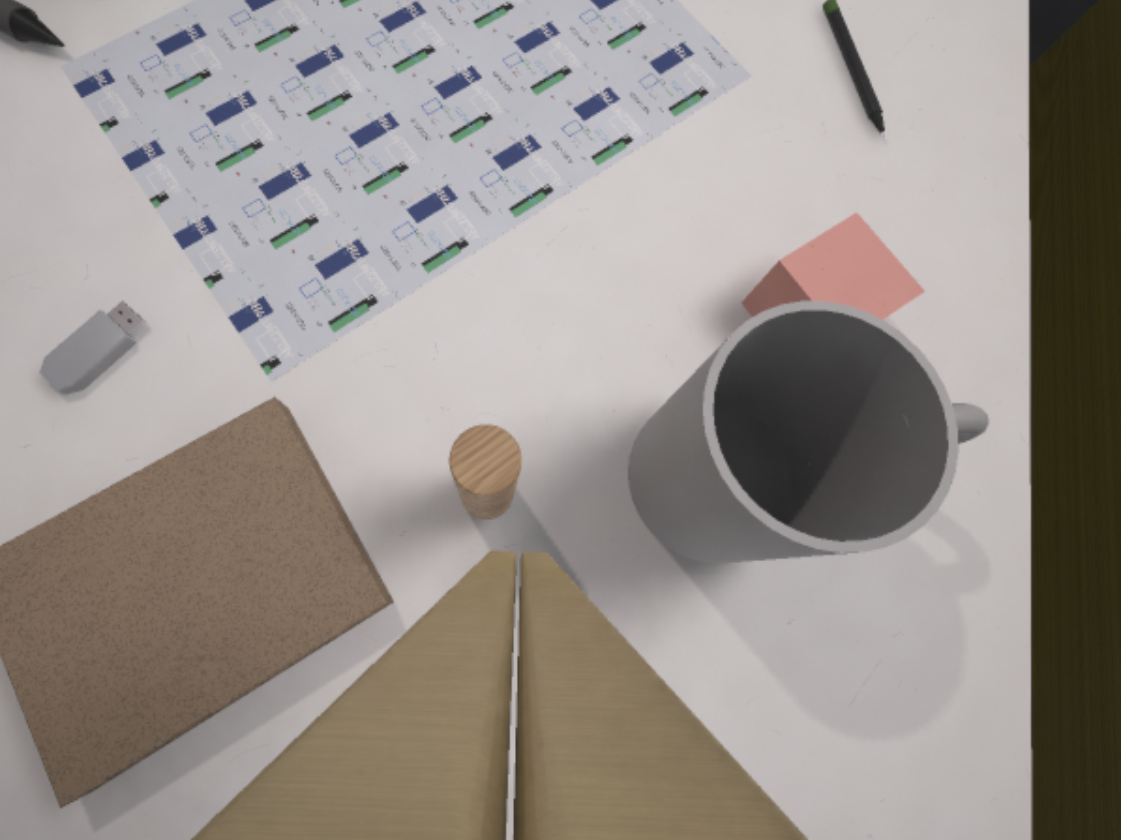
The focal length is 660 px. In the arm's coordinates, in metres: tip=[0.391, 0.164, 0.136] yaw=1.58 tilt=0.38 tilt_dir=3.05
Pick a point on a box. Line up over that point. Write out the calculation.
Box: at (173, 595)
Where the gripper would land: (503, 578)
Error right in the image ≈ -0.126 m
Error up in the image ≈ -0.010 m
Image right, in the arm's axes = (cos(yaw), sin(yaw)) = (cos(1.58), sin(1.58)) = (-0.009, 1.000)
Image up, in the arm's axes = (-sin(yaw), cos(yaw)) = (-1.000, -0.009)
Move = error right × image right + error up × image up = -0.126 × (-0.009, 1.000) + (-0.010) × (-1.000, -0.009) = (0.011, -0.126) m
New position = tip + move = (0.391, 0.164) + (0.011, -0.126) = (0.402, 0.038) m
Length of the move = √(0.011² + (-0.126)²) = 0.126 m
Lined up to begin with (within 0.02 m)? 0.126 ≥ 0.02, so no
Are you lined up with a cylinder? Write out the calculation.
Cylinder: at (486, 469)
Where the gripper would land: (503, 578)
Error right in the image ≈ -0.009 m
Error up in the image ≈ 0.033 m
Image right, in the arm's axes = (cos(yaw), sin(yaw)) = (cos(1.58), sin(1.58)) = (-0.009, 1.000)
Image up, in the arm's axes = (-sin(yaw), cos(yaw)) = (-1.000, -0.009)
Move = error right × image right + error up × image up = -0.009 × (-0.009, 1.000) + 0.033 × (-1.000, -0.009) = (-0.033, -0.009) m
New position = tip + move = (0.391, 0.164) + (-0.033, -0.009) = (0.358, 0.155) m
Length of the move = √((-0.033)² + (-0.009)²) = 0.034 m
Lined up (within 0.02 m)? 0.034 ≥ 0.02, so no
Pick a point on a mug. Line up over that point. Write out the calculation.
Mug: at (801, 441)
Where the gripper would land: (503, 578)
Error right in the image ≈ 0.123 m
Error up in the image ≈ 0.059 m
Image right, in the arm's axes = (cos(yaw), sin(yaw)) = (cos(1.58), sin(1.58)) = (-0.009, 1.000)
Image up, in the arm's axes = (-sin(yaw), cos(yaw)) = (-1.000, -0.009)
Move = error right × image right + error up × image up = 0.123 × (-0.009, 1.000) + 0.059 × (-1.000, -0.009) = (-0.060, 0.122) m
New position = tip + move = (0.391, 0.164) + (-0.060, 0.122) = (0.331, 0.286) m
Length of the move = √((-0.060)² + 0.122²) = 0.136 m
Lined up to begin with (within 0.02 m)? 0.136 ≥ 0.02, so no
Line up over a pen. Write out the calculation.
Pen: at (853, 64)
Where the gripper would land: (503, 578)
Error right in the image ≈ 0.180 m
Error up in the image ≈ 0.272 m
Image right, in the arm's axes = (cos(yaw), sin(yaw)) = (cos(1.58), sin(1.58)) = (-0.009, 1.000)
Image up, in the arm's axes = (-sin(yaw), cos(yaw)) = (-1.000, -0.009)
Move = error right × image right + error up × image up = 0.180 × (-0.009, 1.000) + 0.272 × (-1.000, -0.009) = (-0.274, 0.178) m
New position = tip + move = (0.391, 0.164) + (-0.274, 0.178) = (0.117, 0.342) m
Length of the move = √((-0.274)² + 0.178²) = 0.327 m
Lined up to begin with (within 0.02 m)? 0.327 ≥ 0.02, so no
